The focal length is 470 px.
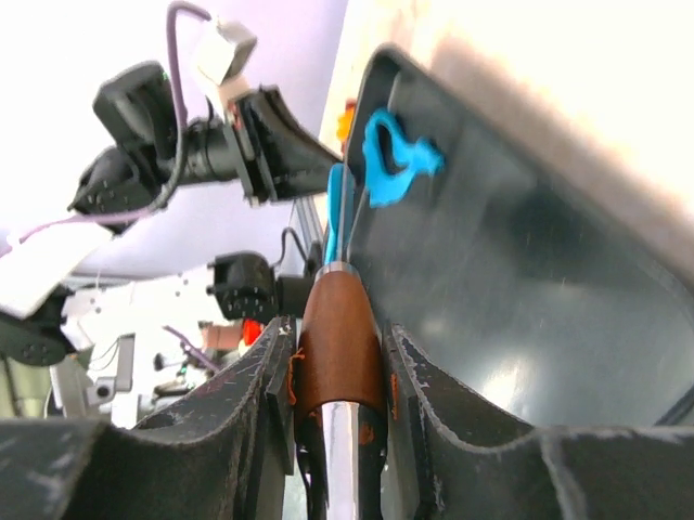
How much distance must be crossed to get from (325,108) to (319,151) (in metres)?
0.34

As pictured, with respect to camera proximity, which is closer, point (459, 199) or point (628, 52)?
point (628, 52)

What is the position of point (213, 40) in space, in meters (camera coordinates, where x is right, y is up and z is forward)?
(-0.111, 0.183, 0.391)

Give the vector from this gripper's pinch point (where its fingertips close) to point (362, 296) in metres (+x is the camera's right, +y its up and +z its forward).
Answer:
(0.007, 0.009, 0.010)

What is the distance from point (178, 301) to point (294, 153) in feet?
0.91

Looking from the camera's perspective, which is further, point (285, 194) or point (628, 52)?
point (285, 194)

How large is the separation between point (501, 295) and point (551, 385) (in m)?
0.07

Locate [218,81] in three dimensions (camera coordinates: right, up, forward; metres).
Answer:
(-0.110, 0.152, 0.402)

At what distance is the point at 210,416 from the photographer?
0.07m

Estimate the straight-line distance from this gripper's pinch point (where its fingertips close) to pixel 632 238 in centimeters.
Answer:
14.0

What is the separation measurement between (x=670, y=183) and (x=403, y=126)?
236 mm

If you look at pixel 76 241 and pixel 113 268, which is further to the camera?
pixel 113 268

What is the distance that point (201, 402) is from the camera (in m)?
0.08

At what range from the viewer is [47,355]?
0.57 metres

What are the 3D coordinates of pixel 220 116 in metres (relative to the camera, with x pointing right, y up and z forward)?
(-0.116, 0.132, 0.431)

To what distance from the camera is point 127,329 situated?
0.60 metres

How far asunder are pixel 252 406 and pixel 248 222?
877mm

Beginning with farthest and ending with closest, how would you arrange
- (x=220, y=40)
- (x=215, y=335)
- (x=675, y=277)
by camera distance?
(x=215, y=335) → (x=220, y=40) → (x=675, y=277)

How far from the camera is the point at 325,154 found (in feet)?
1.45

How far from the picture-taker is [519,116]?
0.29 m

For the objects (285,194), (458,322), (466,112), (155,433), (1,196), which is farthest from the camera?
(1,196)

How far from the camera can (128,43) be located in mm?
694

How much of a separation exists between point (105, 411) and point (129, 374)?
0.08 m

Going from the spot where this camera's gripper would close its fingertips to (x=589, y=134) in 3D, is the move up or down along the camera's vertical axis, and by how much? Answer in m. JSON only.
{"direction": "up", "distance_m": 0.085}

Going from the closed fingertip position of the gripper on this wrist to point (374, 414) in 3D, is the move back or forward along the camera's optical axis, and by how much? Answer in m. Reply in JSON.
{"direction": "back", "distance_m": 0.031}

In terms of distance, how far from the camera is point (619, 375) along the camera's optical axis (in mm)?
208

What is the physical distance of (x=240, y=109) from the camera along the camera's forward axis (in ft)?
1.34
